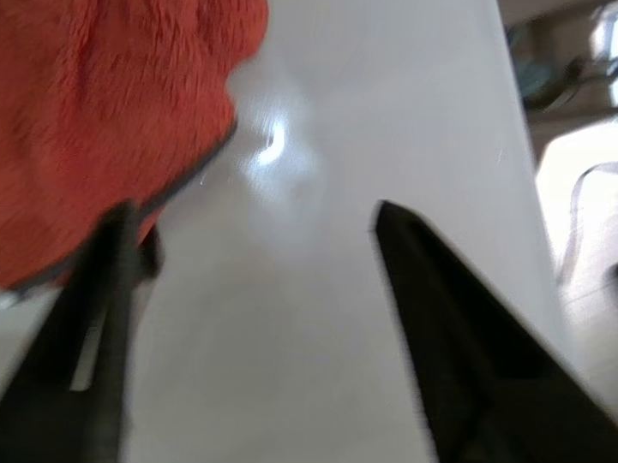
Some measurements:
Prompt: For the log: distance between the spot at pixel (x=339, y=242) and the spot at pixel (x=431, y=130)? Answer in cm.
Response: about 6.1 cm

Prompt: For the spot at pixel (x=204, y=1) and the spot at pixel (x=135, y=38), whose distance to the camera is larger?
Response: the spot at pixel (x=204, y=1)

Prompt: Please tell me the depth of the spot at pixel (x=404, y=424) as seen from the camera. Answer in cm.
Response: about 24.4 cm

